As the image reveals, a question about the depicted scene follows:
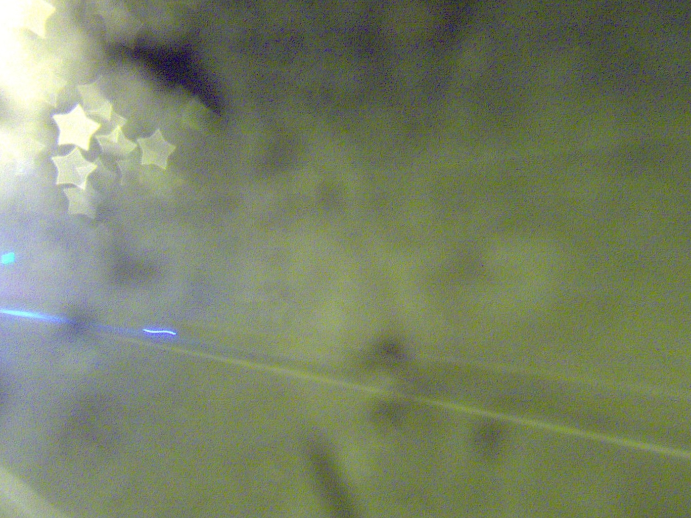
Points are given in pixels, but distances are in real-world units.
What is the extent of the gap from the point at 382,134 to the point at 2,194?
1550 cm

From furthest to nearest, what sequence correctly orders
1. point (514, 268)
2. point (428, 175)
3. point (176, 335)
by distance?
point (176, 335)
point (428, 175)
point (514, 268)

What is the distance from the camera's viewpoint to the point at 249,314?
29.6 ft

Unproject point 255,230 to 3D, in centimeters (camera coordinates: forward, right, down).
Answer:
(918, -167, -52)

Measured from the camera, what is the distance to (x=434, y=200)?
704 cm

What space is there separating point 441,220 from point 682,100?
112 inches

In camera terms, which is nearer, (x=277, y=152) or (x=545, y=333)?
(x=545, y=333)

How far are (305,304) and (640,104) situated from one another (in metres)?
5.21

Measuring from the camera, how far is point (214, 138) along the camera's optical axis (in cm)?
955

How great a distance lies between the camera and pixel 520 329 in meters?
6.19

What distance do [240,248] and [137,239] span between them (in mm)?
3688

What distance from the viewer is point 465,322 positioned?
665 centimetres

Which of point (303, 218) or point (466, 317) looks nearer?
point (466, 317)

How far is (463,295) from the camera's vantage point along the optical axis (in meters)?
6.74

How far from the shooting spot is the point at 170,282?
10.7m

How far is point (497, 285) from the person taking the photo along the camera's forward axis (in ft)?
21.4

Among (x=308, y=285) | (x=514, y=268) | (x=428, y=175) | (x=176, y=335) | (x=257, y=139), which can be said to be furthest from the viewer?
(x=176, y=335)

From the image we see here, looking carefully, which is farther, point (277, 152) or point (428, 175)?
point (277, 152)

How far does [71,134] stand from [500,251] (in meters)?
11.1

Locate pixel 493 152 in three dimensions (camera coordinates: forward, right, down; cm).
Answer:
(649, 185, -130)

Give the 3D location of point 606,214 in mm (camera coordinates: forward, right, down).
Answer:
(5826, 2872, -486)

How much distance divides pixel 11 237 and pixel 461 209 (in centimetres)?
1654

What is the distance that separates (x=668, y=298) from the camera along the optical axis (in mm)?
5439
